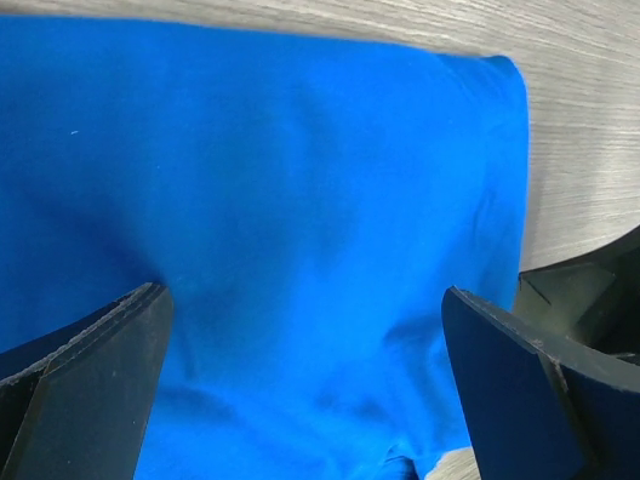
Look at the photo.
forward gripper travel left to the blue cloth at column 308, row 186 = 3.9 centimetres
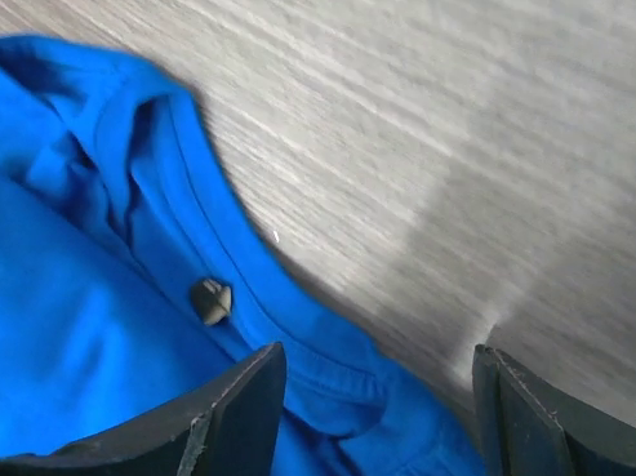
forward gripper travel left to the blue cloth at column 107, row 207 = 6.9 centimetres
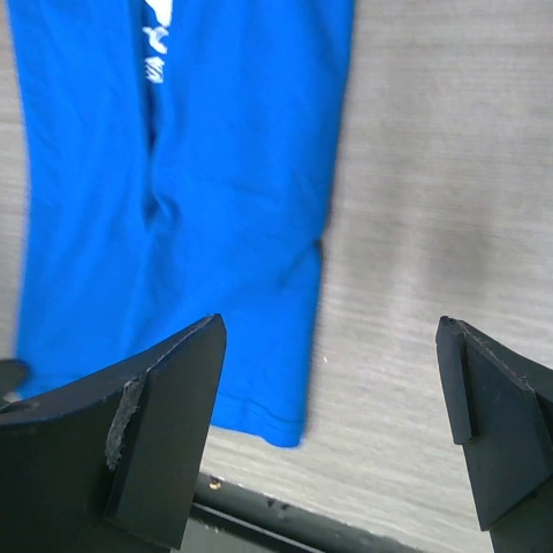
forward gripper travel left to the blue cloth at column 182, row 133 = 15.0 centimetres
